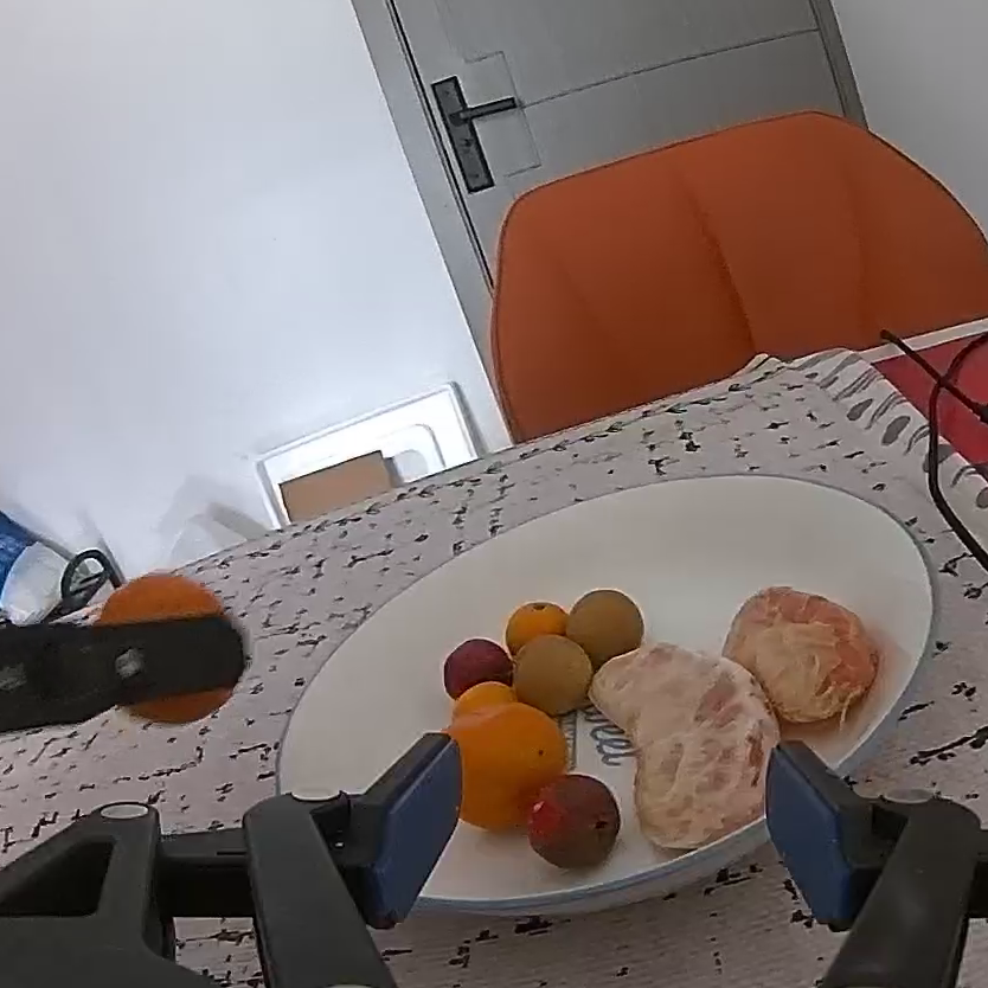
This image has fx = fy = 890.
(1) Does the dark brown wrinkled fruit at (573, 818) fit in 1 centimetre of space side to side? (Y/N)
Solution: N
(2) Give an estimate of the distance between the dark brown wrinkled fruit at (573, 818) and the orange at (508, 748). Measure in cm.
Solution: 3.0
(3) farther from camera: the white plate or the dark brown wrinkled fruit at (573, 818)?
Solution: white plate
